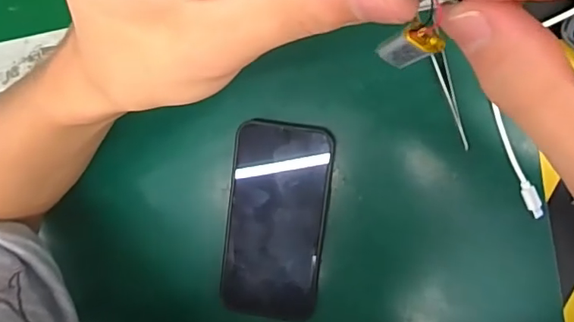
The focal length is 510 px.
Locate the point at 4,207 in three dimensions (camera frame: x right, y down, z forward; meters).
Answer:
(-0.174, 0.029, 0.314)

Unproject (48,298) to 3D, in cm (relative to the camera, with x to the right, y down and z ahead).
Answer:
(-16.4, 9.4, 34.9)

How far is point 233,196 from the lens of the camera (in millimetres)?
391

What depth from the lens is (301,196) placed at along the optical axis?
0.383 m

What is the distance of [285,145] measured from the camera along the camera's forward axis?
1.253ft

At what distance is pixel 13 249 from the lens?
32.3 cm

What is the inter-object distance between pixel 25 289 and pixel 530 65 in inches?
12.42

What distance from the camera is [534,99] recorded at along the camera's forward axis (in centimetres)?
12.5

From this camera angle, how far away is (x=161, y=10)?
13.9 centimetres

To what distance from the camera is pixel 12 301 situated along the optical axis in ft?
0.997

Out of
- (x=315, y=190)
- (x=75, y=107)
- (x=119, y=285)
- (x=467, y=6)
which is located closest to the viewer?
(x=467, y=6)

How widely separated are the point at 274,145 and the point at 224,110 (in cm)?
5.3

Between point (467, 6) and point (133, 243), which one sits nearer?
point (467, 6)

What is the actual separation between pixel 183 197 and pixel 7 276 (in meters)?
0.158

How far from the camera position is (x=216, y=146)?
42.2 centimetres

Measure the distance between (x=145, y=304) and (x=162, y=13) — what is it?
357 mm

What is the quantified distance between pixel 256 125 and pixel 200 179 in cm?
8.4

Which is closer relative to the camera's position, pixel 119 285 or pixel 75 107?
pixel 75 107

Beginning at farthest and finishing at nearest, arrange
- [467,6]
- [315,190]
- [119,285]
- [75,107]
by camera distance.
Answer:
[119,285]
[315,190]
[75,107]
[467,6]

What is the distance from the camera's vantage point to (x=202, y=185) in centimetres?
43.9

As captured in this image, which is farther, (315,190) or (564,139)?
(315,190)

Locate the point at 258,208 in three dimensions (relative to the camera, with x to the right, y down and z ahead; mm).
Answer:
(-22, 36, 389)

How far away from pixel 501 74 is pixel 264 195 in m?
0.275
